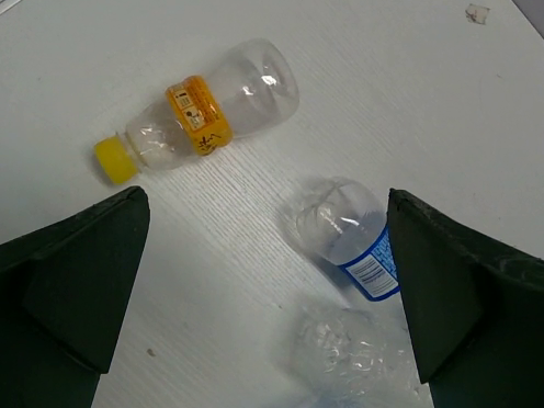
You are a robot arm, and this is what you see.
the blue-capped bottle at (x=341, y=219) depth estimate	31.5 cm
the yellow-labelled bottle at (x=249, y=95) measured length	14.5 cm
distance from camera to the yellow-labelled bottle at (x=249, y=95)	31.0 cm
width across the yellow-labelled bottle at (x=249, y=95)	5.2 cm
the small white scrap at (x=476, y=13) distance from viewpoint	44.6 cm
